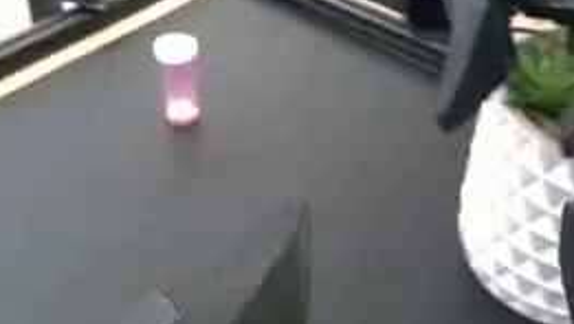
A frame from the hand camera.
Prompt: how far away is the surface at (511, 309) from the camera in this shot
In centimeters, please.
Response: 39.7

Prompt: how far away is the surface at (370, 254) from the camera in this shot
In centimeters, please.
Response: 42.8

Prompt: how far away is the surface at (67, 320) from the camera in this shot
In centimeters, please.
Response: 39.8

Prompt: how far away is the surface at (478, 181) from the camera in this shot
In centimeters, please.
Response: 38.4

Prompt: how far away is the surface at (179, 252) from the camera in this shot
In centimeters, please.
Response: 43.0

